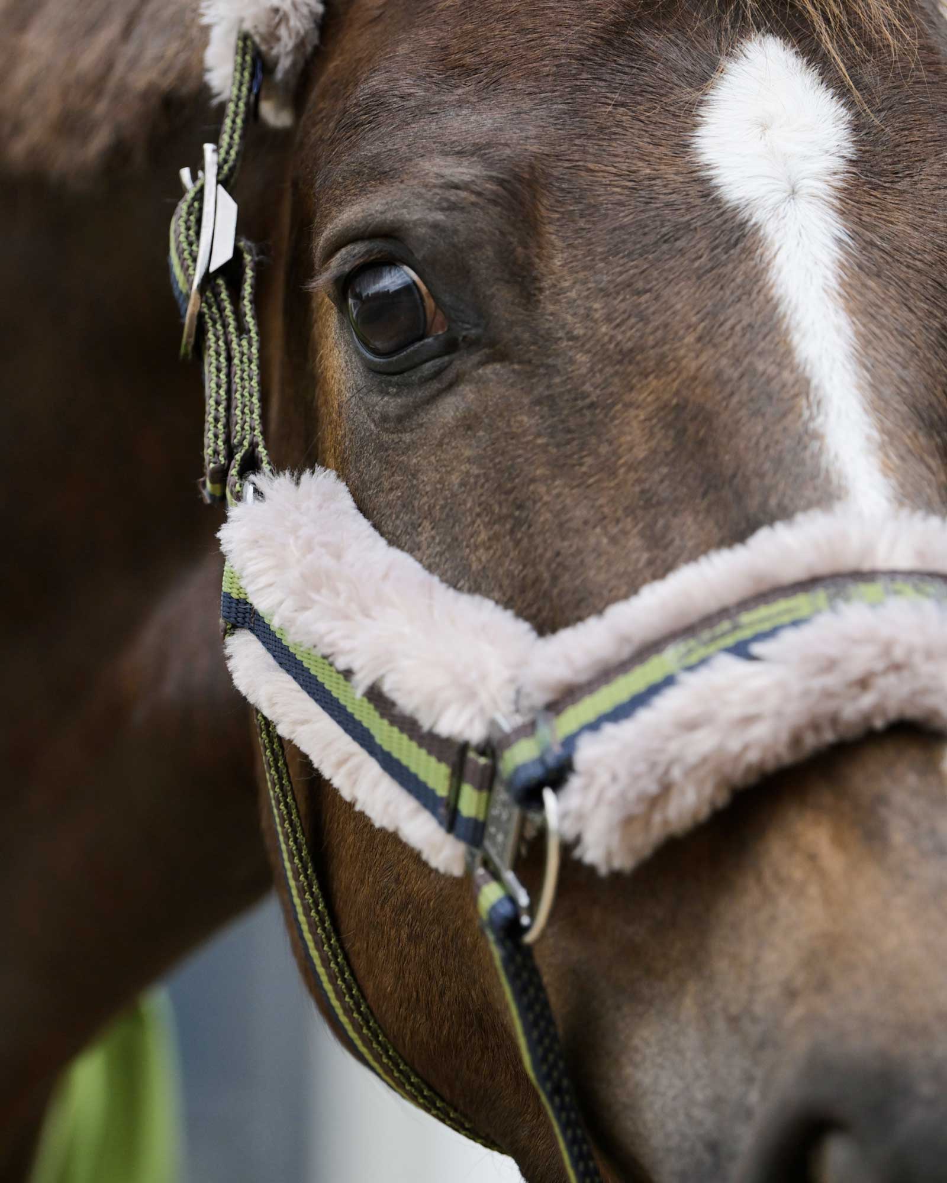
**depth from camera for the faux fur padding located at (374, 605)
Use meters. Tell me briefly.**
0.650 meters or so.

**Which one is deeper in the image, pixel (837, 703) or the green webbing strap located at (224, 311)? Tell me briefly.**
The green webbing strap located at (224, 311), I'd say.

**Check the photo: how much farther is pixel (561, 113) than pixel (888, 928) (meters)? Answer in a sentence.**
My estimate is 0.126 meters.

**Tell me how far into the scene the metal ring on halter sits, measured from the camera. Use meters. Tell me briefly.**
0.586 meters or so.

**camera to pixel (731, 999) distance pls
Use meters. Tell me briefly.**
Close to 0.567 meters.

